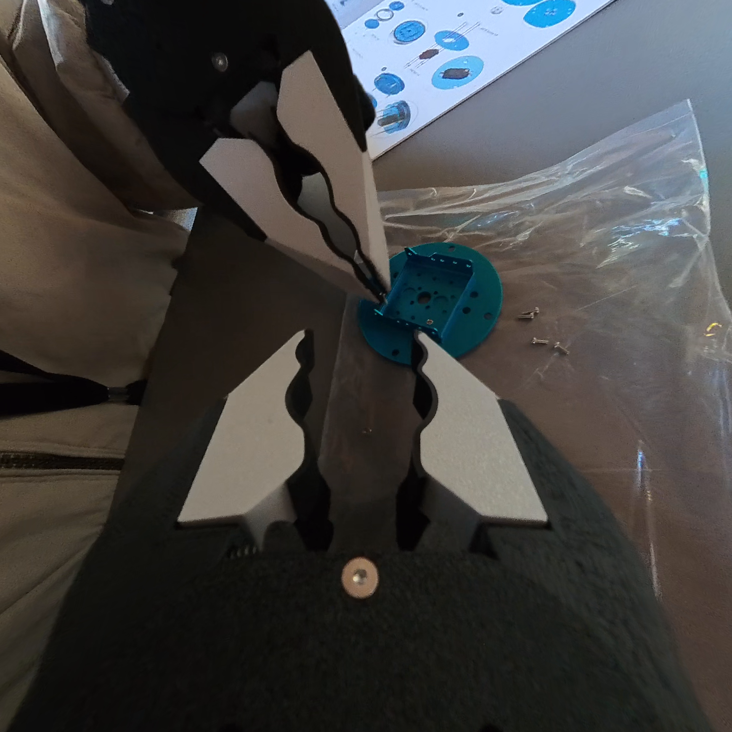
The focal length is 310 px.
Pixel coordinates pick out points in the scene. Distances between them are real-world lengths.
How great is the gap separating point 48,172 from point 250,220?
0.147 m

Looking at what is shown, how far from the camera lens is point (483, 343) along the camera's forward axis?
0.520ft

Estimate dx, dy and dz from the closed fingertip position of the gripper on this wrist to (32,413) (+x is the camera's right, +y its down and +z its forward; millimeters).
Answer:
(-171, 40, 6)

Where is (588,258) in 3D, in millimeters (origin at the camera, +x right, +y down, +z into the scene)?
(114, -55, 157)

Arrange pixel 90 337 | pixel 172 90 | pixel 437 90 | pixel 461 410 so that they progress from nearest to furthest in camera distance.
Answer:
pixel 461 410
pixel 172 90
pixel 90 337
pixel 437 90

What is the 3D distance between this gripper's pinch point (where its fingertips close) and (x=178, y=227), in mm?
228

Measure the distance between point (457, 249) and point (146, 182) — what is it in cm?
23.1

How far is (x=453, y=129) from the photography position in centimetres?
22.6

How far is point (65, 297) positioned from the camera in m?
0.183

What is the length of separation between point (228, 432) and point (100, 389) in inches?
6.67

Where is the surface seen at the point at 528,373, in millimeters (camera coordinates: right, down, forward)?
(78, 3, 146)

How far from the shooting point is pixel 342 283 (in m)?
0.161

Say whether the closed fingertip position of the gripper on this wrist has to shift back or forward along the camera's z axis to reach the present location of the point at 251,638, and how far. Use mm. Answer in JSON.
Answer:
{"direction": "back", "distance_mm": 109}

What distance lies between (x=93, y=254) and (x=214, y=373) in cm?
10.9

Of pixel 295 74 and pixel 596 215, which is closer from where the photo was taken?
pixel 295 74

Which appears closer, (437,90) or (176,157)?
(176,157)

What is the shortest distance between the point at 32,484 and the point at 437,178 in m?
0.292

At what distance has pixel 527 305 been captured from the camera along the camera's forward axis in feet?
0.521

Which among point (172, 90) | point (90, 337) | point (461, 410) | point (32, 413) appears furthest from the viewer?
point (90, 337)

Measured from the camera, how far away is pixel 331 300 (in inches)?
7.84

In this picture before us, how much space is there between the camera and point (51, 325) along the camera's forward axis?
17.6 centimetres

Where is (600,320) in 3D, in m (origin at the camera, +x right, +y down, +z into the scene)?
(0.111, -0.021, 0.145)

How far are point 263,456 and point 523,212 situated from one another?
192 mm

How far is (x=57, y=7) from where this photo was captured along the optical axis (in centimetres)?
16.0

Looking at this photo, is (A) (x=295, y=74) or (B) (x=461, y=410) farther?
(A) (x=295, y=74)

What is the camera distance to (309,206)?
24.1 cm

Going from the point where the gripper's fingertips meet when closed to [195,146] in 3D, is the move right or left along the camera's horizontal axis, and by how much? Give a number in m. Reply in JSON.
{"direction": "left", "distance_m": 0.073}
